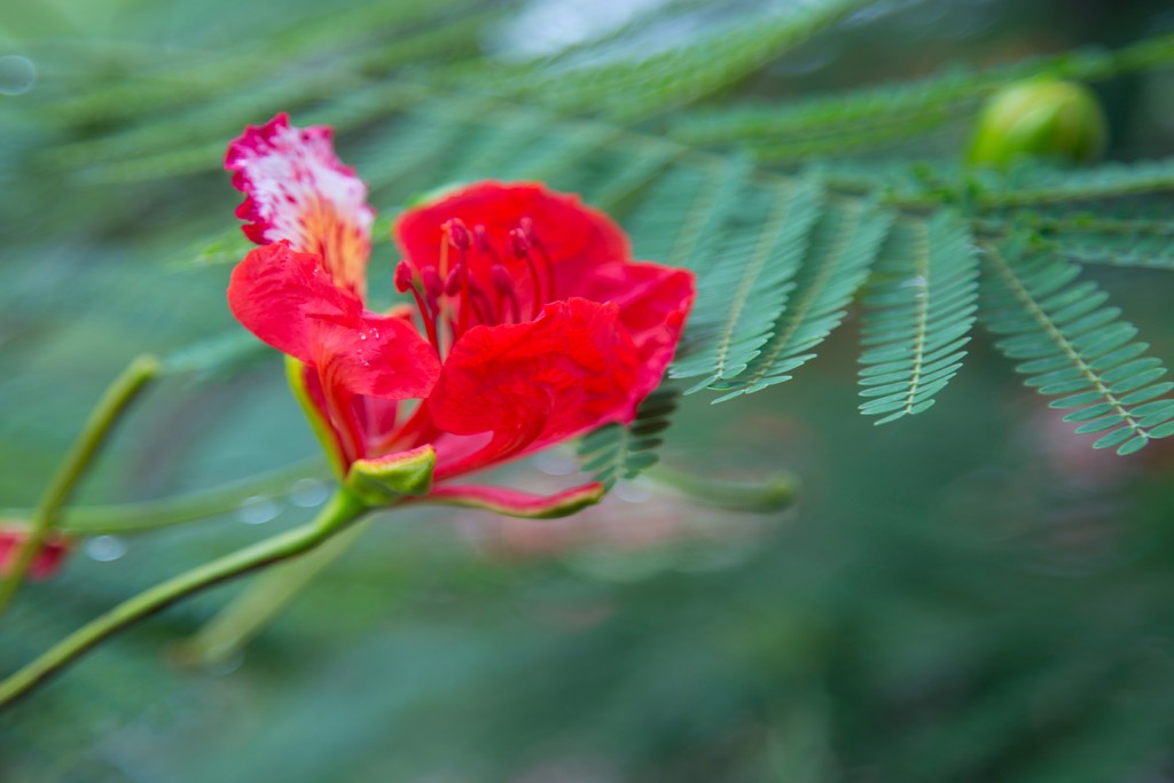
farther from lens, the green leaflet @ x=748, y=279 or the point at x=542, y=368: green leaflet @ x=748, y=279
distance camera to the red petal @ x=505, y=213 (centimeters): 27
nearer of the point at x=533, y=131 and the point at x=475, y=256: point at x=475, y=256
